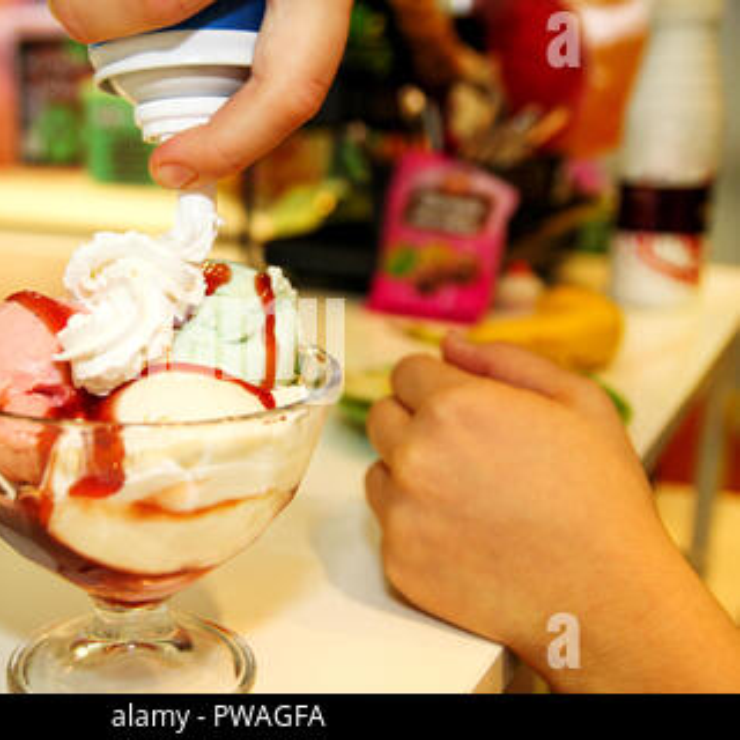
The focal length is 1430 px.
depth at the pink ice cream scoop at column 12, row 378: 41.3 cm
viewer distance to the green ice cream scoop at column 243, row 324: 44.1 cm
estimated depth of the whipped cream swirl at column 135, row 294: 41.4 cm
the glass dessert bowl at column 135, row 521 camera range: 38.8 cm
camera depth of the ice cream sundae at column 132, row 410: 40.8 cm
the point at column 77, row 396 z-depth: 42.1 cm
